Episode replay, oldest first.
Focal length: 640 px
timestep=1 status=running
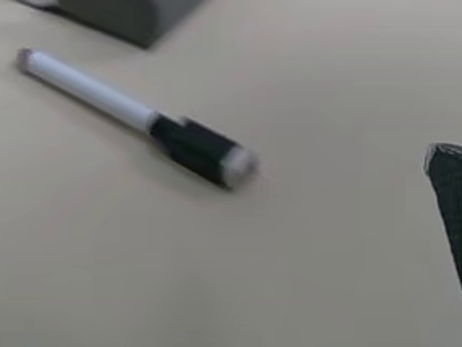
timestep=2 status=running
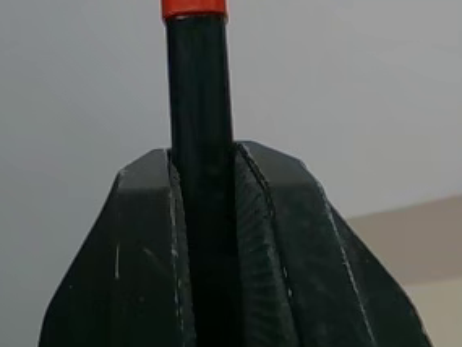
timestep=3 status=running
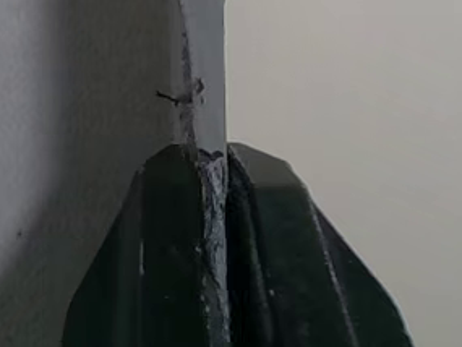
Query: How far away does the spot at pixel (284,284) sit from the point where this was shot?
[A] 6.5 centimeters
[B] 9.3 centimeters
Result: A
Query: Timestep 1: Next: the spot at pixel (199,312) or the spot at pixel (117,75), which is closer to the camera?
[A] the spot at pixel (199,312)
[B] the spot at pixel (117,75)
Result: A
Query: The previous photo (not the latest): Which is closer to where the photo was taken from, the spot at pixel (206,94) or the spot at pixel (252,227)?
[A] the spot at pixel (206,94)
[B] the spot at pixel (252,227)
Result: B
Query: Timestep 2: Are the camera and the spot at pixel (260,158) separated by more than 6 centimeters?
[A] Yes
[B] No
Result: A
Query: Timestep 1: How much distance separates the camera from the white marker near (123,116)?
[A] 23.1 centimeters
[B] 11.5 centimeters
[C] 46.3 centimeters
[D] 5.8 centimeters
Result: A
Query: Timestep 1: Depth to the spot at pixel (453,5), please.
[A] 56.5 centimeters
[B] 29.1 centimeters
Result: B
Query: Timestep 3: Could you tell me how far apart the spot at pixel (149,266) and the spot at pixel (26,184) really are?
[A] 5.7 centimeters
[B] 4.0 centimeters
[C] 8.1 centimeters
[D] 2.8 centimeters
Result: B
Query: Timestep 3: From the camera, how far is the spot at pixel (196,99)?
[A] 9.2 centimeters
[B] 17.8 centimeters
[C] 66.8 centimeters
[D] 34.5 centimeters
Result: A
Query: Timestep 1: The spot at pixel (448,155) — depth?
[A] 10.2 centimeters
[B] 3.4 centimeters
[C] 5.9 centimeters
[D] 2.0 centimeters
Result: A
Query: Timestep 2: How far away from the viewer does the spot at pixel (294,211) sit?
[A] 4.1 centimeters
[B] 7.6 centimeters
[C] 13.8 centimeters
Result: B
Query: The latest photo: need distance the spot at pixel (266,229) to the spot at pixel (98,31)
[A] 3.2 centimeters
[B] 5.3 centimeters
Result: B
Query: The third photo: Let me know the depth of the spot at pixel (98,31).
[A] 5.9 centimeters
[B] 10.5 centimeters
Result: B
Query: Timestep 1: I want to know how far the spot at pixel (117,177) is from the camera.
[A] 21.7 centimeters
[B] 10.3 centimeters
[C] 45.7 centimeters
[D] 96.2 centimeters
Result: A
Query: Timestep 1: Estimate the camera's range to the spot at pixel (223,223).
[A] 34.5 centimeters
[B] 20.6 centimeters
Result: B
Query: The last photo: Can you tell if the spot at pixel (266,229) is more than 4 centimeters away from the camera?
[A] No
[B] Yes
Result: B
